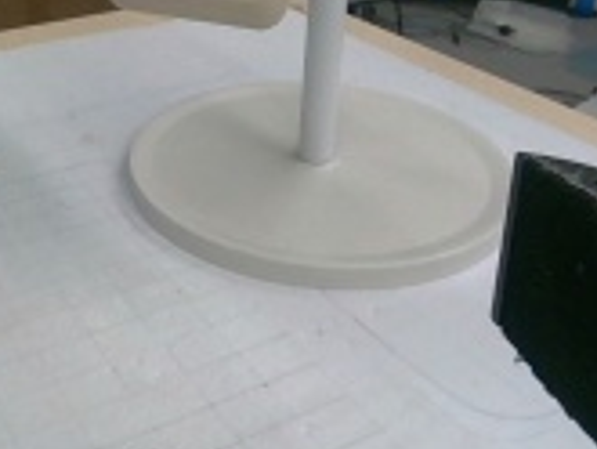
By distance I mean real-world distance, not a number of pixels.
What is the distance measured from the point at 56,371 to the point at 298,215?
0.147m

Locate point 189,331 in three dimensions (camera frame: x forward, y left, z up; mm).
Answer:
(332, 46, -45)

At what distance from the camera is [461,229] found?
39.8 cm

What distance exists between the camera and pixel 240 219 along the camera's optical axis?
1.279 feet

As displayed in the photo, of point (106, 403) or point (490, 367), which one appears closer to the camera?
point (106, 403)

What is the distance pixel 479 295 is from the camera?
374 millimetres

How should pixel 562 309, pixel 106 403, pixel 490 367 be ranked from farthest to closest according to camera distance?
pixel 490 367
pixel 106 403
pixel 562 309

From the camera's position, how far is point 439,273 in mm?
379

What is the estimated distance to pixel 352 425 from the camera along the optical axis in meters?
0.299

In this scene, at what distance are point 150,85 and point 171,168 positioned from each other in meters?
0.143

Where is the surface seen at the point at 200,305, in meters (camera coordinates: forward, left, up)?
(0.346, 0.043, -0.036)

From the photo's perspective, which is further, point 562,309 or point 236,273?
point 236,273

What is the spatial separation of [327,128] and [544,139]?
157 mm

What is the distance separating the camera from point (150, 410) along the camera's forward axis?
0.292 meters

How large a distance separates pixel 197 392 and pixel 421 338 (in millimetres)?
99

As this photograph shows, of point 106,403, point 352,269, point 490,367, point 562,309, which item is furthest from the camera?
point 352,269

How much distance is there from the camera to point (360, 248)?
0.377 meters

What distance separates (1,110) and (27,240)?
0.159 meters

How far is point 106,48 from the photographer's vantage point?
599mm

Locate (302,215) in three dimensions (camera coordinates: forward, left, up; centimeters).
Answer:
(39.7, 0.0, 0.5)

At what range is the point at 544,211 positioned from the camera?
99mm

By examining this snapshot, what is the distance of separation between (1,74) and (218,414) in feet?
1.183

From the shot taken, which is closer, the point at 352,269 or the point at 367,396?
the point at 367,396
